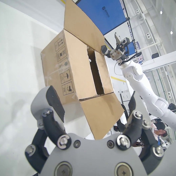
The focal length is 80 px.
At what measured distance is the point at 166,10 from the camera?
3.420 metres

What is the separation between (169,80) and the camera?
472.1 centimetres

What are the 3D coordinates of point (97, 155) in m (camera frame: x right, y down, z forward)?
(0.006, 0.044, 0.050)

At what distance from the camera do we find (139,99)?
0.330 ft

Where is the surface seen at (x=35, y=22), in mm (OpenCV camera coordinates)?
(-238, -296, 357)

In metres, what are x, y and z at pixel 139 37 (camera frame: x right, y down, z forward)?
(3.380, -3.326, 4.867)

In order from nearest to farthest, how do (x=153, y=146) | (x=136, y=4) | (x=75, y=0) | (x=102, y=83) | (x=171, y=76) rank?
(x=153, y=146), (x=102, y=83), (x=75, y=0), (x=136, y=4), (x=171, y=76)

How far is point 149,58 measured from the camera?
498.1 centimetres

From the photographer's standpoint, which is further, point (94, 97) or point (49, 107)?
point (94, 97)

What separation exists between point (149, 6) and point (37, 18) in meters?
6.698

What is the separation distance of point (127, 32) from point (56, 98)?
381.8 centimetres

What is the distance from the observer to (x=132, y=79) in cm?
44.3

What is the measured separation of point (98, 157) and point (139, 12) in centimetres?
679.8

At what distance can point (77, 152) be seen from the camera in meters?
0.052

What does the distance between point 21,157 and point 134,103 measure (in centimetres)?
32.8

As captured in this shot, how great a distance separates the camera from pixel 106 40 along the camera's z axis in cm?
316.6

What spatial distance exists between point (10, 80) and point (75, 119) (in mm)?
297

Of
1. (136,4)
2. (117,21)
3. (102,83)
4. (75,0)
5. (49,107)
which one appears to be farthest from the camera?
(136,4)

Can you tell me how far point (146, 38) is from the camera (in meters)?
4.704

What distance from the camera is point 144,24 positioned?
14.813 ft

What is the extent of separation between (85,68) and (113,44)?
3803 mm

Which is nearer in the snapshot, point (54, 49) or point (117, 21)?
point (54, 49)
